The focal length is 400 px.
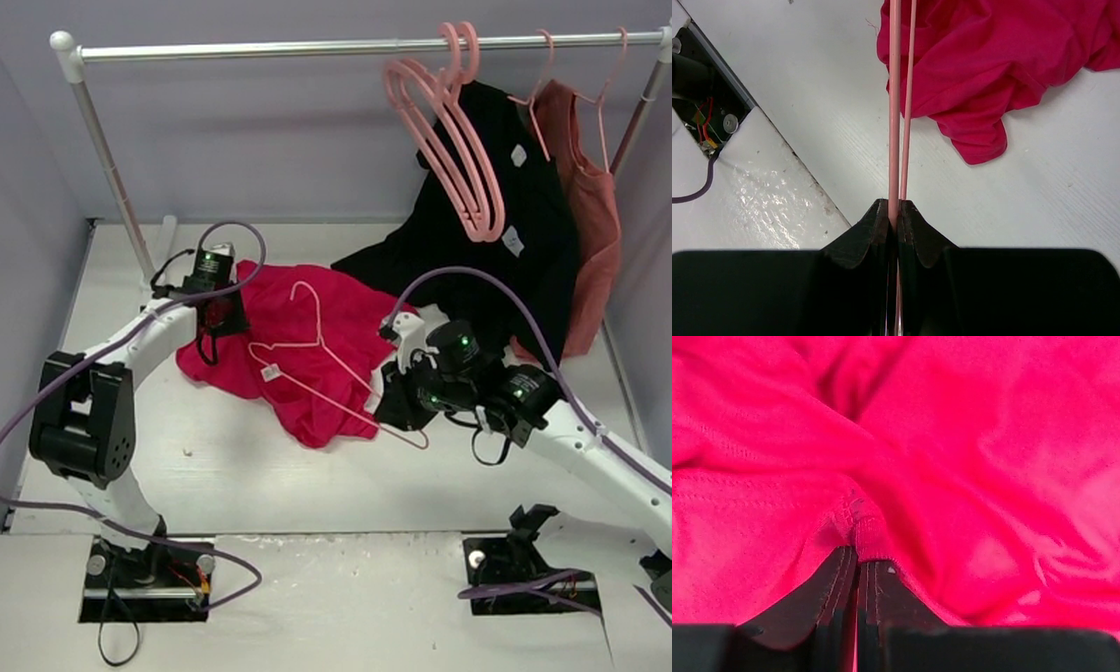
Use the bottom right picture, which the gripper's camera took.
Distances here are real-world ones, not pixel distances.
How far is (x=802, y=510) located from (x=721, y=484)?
0.131 ft

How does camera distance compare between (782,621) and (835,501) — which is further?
(835,501)

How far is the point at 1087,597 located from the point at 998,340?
158mm

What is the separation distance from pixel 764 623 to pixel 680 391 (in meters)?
0.138

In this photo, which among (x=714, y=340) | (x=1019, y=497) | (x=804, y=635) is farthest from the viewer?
(x=1019, y=497)

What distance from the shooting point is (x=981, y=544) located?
222 mm

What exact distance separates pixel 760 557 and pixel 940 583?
95 millimetres

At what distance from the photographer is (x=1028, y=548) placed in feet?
0.754

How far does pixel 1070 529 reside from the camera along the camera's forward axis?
0.762 ft

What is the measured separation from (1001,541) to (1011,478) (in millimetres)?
36

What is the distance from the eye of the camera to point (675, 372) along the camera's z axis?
170 millimetres

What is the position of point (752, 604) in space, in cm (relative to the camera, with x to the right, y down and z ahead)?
(-6.8, 4.8, 18.5)

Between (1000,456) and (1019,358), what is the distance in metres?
0.050

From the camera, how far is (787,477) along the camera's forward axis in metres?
0.187

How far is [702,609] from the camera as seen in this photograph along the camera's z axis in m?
0.185

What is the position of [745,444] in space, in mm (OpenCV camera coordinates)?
(-69, -27, 180)

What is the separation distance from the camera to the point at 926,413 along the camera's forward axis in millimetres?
203

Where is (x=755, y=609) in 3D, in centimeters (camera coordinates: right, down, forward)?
(-6.7, 5.1, 18.5)

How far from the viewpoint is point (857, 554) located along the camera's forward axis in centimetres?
13.5

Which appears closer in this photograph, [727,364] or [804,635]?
[804,635]

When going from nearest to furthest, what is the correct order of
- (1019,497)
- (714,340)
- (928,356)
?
(714,340) → (928,356) → (1019,497)

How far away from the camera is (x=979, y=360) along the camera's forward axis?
0.656 ft

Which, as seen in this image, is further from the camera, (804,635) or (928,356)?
(928,356)
